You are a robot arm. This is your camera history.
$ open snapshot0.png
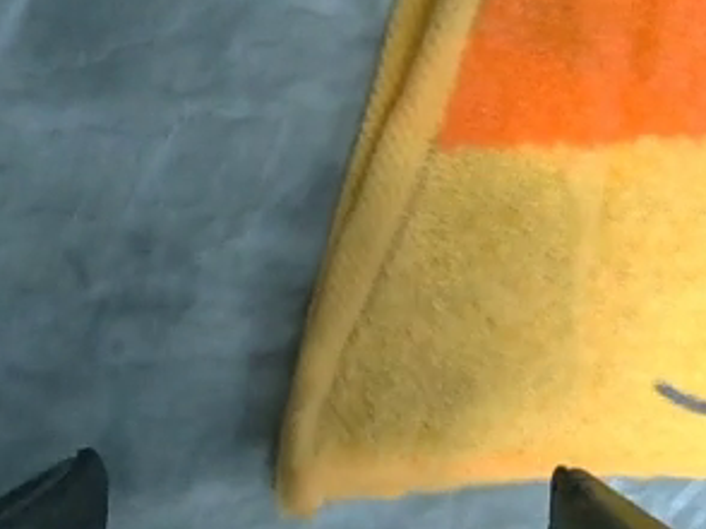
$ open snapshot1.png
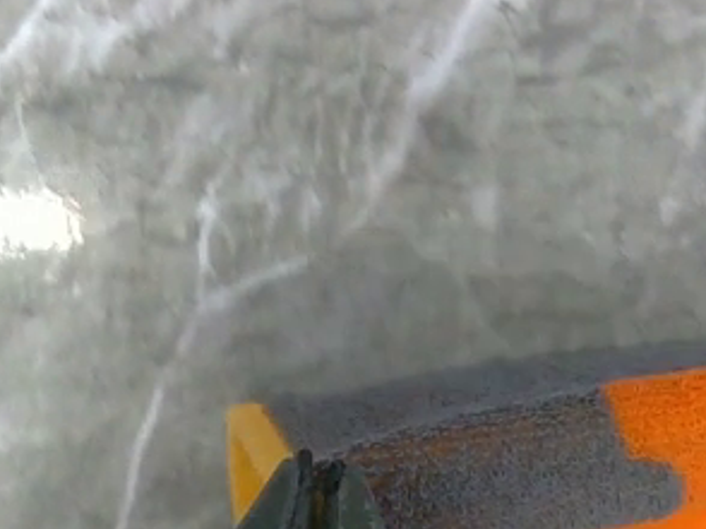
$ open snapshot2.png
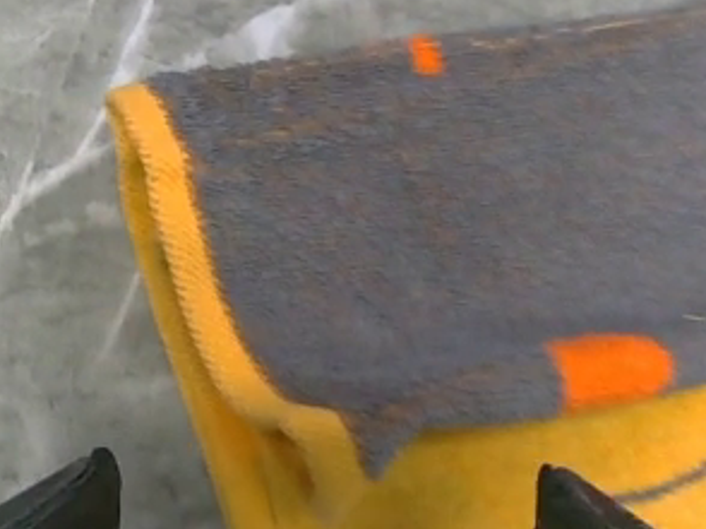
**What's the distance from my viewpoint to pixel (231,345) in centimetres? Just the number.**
18.4

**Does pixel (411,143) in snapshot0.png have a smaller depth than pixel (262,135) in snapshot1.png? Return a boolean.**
True

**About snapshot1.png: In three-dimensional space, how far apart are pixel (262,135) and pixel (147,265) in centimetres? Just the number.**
4.2

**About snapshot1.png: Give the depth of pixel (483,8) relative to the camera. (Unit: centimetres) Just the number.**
24.6

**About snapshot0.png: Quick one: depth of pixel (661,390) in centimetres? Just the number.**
21.1

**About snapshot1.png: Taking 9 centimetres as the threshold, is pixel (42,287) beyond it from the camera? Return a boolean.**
True

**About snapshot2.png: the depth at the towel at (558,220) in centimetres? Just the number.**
22.7

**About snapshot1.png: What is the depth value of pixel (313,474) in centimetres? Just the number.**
13.6

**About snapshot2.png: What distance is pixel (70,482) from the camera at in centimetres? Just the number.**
13.0

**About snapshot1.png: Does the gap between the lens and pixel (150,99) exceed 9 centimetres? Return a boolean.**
True

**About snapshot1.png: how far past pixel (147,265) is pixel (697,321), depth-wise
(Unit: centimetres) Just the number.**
3.7

